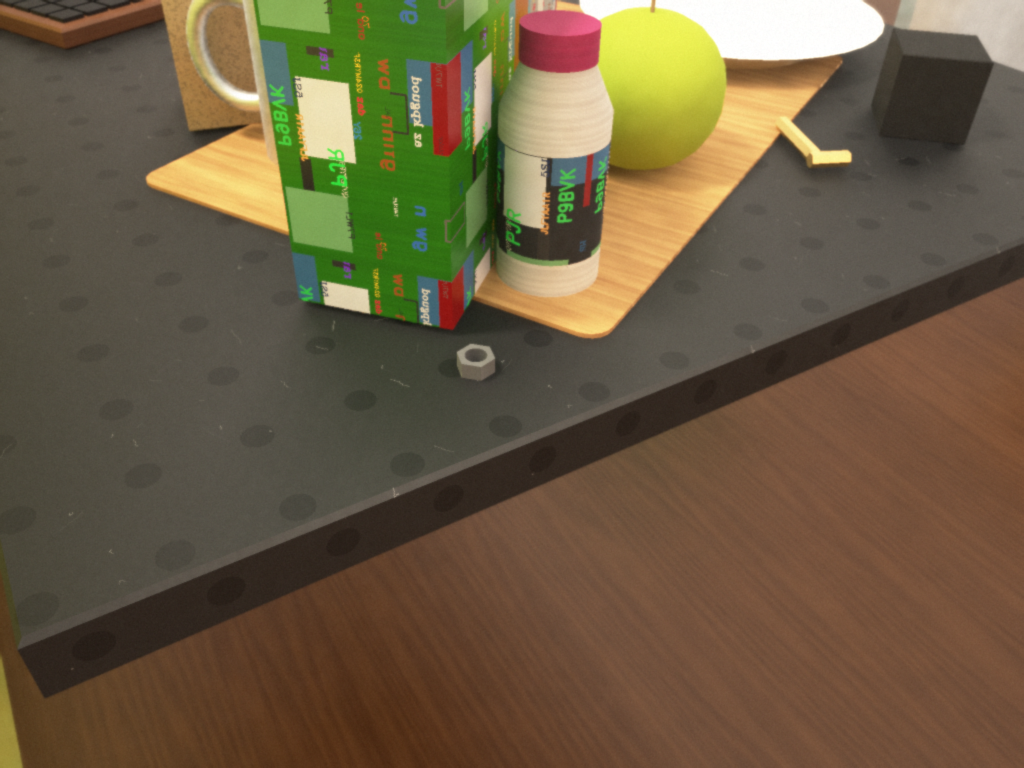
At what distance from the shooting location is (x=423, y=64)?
28.6cm

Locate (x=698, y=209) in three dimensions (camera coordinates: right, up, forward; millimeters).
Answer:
(91, 85, 433)

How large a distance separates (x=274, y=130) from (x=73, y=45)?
0.37m

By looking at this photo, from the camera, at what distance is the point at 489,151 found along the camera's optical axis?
0.35 metres

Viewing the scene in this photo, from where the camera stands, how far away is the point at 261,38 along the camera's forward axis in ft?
0.97

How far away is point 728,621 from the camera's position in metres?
1.19

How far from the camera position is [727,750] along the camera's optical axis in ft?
3.43

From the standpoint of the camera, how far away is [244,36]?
18.50 inches

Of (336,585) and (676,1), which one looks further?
(336,585)

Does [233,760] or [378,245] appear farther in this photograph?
[233,760]

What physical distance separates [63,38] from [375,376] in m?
0.42

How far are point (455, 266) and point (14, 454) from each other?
16.4 cm

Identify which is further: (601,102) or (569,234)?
(569,234)

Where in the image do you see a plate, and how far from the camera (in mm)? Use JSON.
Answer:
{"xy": [769, 27], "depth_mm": 644}

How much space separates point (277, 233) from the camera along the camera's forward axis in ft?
1.34

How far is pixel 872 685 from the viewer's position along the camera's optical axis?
1.12 meters

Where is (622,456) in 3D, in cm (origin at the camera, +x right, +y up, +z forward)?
(17.8, -11.7, 143.2)

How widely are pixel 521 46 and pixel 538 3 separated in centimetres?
23.2

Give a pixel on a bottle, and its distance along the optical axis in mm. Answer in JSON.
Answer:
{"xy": [553, 157], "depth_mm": 331}
